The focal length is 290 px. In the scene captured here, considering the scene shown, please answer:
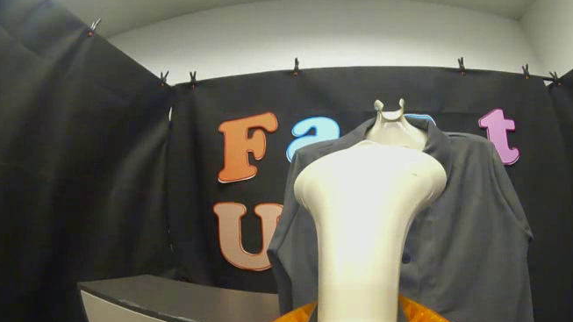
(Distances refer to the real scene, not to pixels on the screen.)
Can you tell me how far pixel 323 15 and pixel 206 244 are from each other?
1999 mm

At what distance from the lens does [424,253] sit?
391 mm

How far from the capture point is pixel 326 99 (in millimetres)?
1236

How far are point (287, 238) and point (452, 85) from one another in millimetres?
1112

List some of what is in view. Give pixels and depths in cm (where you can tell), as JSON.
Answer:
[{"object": "dark grey collared shirt", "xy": [469, 240], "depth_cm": 37.8}, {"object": "cream-white garment steamer", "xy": [361, 275], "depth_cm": 10.9}, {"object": "pale hanger", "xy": [390, 117]}]

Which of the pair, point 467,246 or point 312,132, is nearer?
point 467,246

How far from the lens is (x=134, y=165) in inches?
43.99

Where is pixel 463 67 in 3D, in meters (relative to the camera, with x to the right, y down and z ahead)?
(0.807, -0.541, 1.113)

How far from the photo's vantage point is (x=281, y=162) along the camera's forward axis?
1.185 m

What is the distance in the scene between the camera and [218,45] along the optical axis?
207.4 centimetres

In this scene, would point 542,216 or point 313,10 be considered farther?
point 313,10

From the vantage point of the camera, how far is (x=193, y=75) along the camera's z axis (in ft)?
4.798

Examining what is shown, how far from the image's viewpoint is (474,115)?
1.023m

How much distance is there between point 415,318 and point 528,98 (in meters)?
1.444

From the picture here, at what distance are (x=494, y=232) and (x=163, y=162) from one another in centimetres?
131.8

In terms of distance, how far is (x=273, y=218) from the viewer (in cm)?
112.4

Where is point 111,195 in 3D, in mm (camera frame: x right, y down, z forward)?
(-697, 131, 971)

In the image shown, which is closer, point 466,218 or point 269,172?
point 466,218
